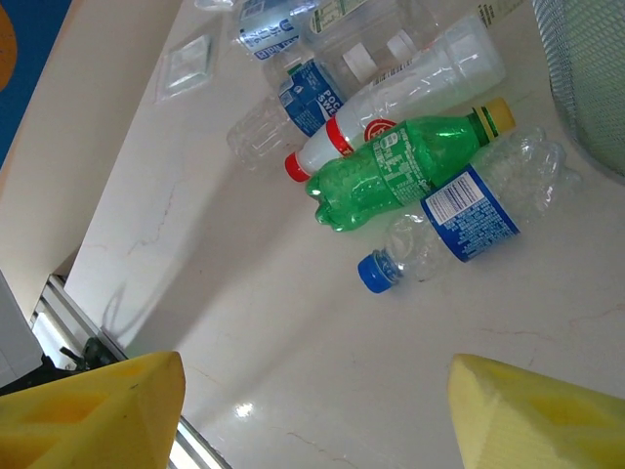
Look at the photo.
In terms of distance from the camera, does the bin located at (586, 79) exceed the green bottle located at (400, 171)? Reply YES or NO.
NO

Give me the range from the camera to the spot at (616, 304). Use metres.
~0.23 metres

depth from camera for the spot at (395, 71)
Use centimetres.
~30 centimetres

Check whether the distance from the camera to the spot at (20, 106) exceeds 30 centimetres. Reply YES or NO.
YES

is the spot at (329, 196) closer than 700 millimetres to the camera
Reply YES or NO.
YES

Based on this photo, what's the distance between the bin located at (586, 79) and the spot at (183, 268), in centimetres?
~43 centimetres

